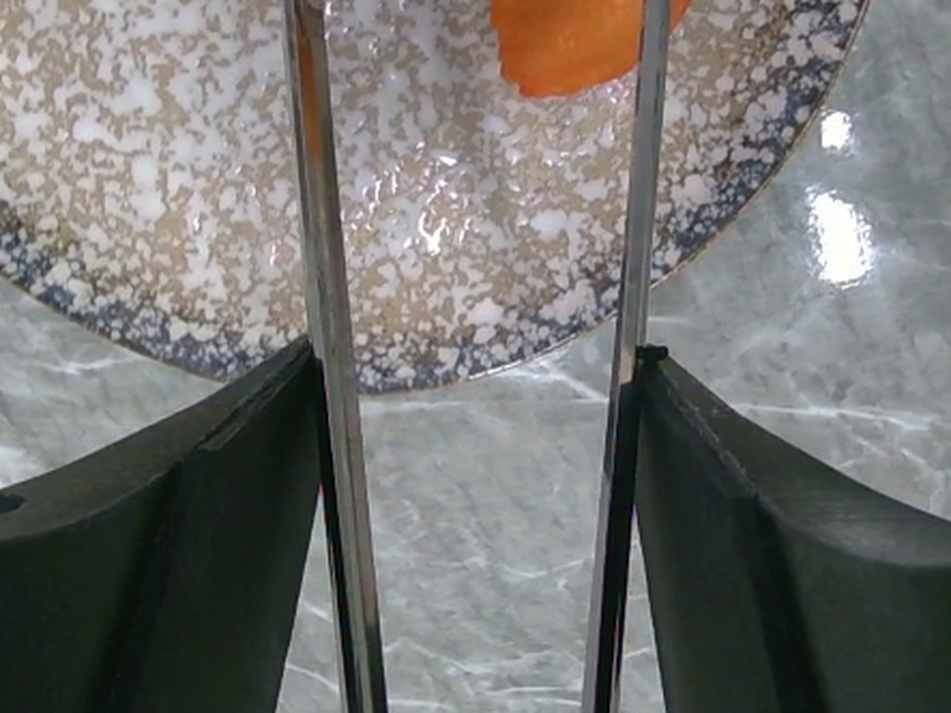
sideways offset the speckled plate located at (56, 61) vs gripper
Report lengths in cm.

left 11.8 centimetres

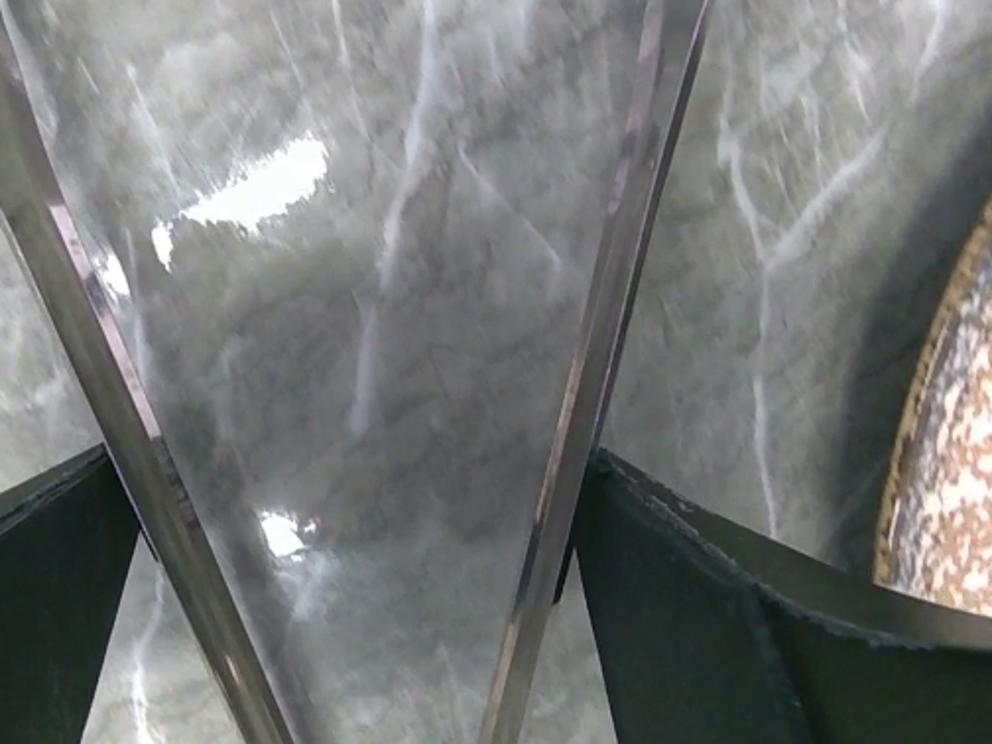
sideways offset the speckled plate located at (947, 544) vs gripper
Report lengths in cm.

right 11.0 centimetres

